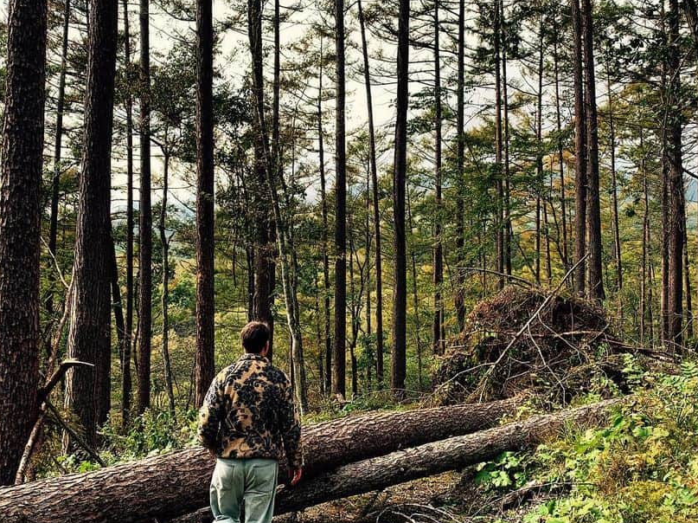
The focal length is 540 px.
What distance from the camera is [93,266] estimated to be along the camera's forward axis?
775 cm

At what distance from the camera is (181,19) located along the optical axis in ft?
53.8

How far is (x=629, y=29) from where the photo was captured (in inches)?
632

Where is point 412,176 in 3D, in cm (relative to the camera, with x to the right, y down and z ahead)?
(276, -371, 2323)

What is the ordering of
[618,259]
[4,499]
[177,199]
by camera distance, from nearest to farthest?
[4,499], [177,199], [618,259]

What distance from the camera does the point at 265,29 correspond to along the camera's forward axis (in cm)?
1627

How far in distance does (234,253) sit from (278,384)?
75.2 ft

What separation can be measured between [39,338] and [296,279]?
36.7ft

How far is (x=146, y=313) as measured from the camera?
572 inches

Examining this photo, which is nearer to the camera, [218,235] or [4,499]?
[4,499]

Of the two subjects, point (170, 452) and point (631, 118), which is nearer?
point (170, 452)

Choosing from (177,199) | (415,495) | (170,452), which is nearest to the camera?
(170,452)

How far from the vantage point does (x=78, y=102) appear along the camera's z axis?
1722cm

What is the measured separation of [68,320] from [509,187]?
14564 millimetres

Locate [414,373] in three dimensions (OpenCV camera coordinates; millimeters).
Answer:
(3456, 5843, 28234)

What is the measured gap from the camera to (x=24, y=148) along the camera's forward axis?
5.33 metres

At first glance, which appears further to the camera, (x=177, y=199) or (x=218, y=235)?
(x=218, y=235)

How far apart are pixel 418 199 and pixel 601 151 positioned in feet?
30.5

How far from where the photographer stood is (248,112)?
50.9 ft

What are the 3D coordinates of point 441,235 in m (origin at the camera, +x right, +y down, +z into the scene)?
(3.20, -0.89, 18.47)

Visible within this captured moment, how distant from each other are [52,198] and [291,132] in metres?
8.79

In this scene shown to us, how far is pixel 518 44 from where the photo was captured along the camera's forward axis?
52.4 ft

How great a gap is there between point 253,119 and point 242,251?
568 inches
